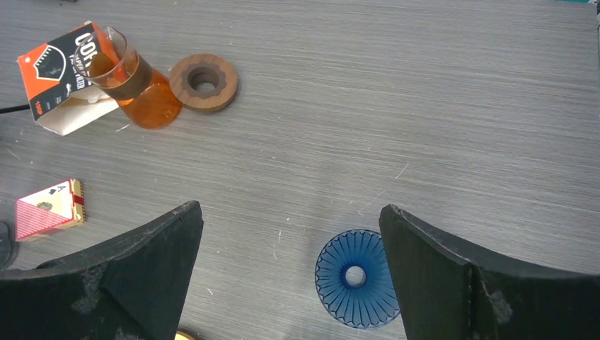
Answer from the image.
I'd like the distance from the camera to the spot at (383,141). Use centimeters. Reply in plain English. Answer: The spot at (383,141) lies at roughly 42.8 cm from the camera.
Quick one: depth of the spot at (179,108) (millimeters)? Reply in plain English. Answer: The spot at (179,108) lies at roughly 482 mm from the camera.
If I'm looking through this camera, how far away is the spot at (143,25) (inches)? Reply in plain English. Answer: In camera coordinates, the spot at (143,25) has a depth of 21.7 in.
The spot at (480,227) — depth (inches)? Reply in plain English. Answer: The spot at (480,227) sits 14.9 in from the camera.
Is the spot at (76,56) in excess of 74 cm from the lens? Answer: No.
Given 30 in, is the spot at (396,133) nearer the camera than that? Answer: Yes.
